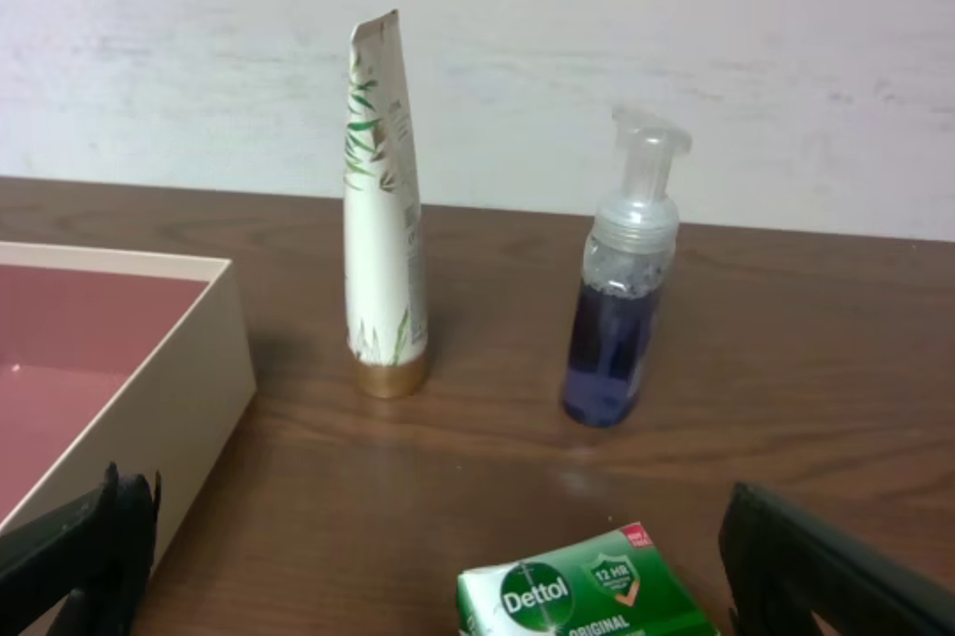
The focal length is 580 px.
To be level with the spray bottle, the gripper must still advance 20.6 cm.
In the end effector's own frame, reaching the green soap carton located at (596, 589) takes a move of 5.5 cm right, 9.7 cm down and 6.9 cm forward.
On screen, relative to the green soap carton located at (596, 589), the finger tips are higher.
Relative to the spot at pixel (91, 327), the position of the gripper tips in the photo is lower.
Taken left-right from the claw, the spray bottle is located 9.5 cm right.
